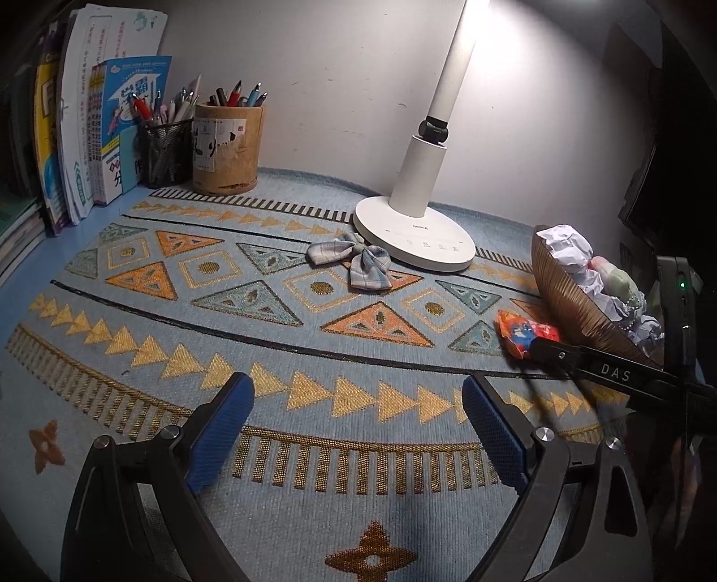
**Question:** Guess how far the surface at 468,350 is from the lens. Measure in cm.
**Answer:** 20.9 centimeters

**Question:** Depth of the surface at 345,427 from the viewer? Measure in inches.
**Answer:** 5.6 inches

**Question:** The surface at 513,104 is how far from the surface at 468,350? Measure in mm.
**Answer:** 371 millimeters

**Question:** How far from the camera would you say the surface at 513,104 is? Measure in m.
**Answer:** 0.284 meters

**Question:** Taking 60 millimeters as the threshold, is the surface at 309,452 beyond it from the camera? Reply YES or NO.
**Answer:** YES

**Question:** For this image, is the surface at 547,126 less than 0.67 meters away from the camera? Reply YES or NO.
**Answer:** YES

